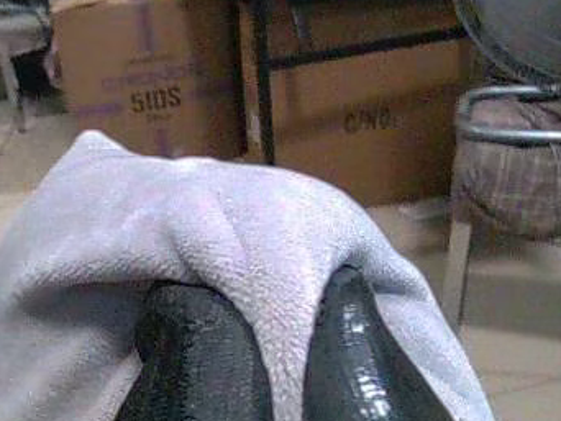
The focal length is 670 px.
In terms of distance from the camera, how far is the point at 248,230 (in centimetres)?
8.3

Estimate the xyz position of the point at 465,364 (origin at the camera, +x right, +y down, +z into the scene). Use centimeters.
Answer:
(3.0, 2.6, 11.4)

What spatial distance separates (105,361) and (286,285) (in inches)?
1.60

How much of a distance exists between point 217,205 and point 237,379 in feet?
0.097

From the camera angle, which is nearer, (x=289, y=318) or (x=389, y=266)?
(x=289, y=318)

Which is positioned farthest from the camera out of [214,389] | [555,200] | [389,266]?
[555,200]

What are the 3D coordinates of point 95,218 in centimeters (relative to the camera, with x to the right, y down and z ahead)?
(-3.0, 0.1, 10.7)

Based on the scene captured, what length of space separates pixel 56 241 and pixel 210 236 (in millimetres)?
41

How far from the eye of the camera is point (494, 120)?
3.638 ft

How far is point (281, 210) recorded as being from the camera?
87mm

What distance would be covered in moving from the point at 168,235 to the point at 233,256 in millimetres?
13

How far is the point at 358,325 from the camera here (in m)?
0.072

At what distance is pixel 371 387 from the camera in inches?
2.57

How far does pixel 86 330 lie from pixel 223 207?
0.034m

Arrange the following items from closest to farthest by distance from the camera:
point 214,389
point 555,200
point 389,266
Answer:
1. point 214,389
2. point 389,266
3. point 555,200

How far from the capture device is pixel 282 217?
0.085 meters

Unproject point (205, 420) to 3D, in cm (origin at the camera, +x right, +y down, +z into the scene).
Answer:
(-0.7, 1.9, 6.1)

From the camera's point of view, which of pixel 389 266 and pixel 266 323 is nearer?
pixel 266 323

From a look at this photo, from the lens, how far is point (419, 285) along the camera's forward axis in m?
0.114

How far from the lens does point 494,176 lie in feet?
3.256

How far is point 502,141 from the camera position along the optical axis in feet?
3.383

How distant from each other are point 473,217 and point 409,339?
957mm

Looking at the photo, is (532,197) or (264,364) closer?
(264,364)
